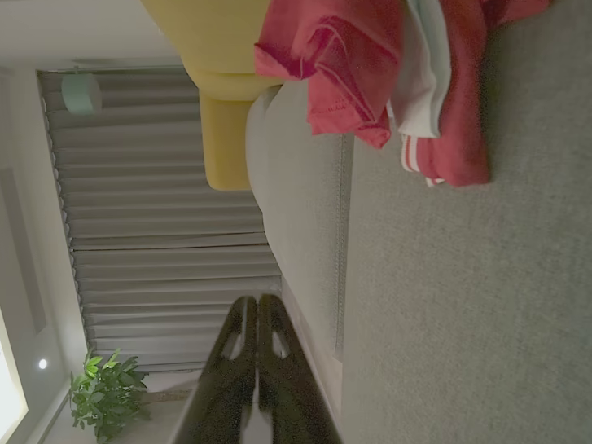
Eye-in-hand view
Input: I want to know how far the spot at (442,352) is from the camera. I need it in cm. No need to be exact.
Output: 21 cm
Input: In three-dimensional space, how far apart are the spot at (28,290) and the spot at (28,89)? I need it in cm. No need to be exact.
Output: 173 cm
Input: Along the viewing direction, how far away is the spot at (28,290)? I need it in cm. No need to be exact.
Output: 338 cm
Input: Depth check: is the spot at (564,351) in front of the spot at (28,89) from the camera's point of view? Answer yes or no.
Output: yes
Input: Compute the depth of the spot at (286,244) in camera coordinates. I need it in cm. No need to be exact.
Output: 92 cm
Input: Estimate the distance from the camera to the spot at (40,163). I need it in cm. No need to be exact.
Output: 337 cm
